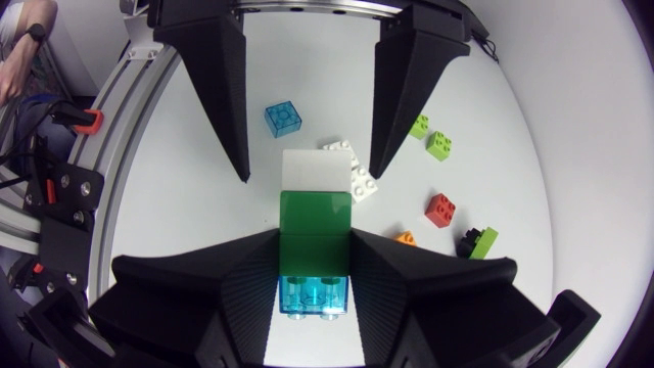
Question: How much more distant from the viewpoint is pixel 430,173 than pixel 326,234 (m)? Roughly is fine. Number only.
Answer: 0.20

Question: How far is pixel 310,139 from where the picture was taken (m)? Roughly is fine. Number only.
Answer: 0.27

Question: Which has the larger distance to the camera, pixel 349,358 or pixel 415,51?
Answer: pixel 349,358

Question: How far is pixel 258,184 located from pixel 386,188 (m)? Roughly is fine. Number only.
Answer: 0.15

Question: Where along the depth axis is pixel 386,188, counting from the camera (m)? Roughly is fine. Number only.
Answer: 0.27

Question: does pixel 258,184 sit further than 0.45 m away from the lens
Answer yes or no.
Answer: no

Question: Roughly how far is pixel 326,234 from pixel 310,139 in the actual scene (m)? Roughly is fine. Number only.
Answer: 0.18

